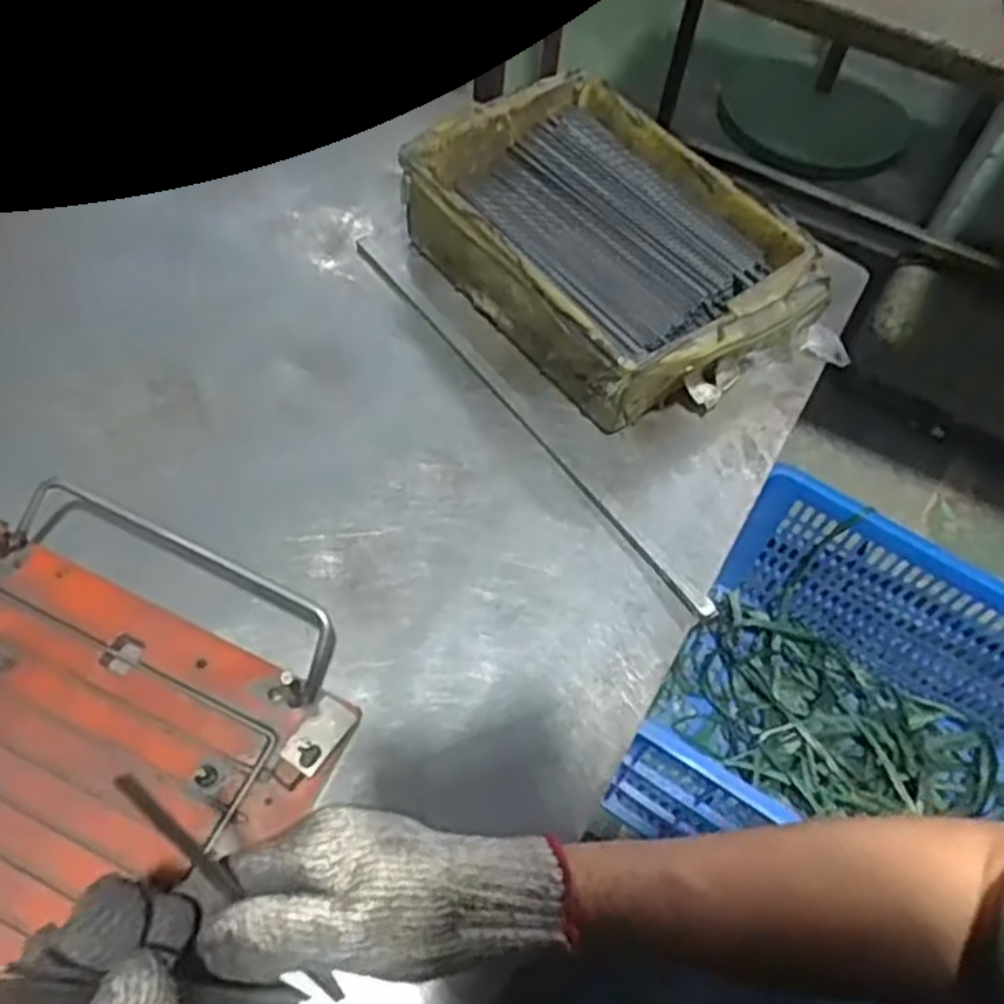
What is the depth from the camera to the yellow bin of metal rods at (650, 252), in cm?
60.1
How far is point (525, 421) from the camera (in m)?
0.567
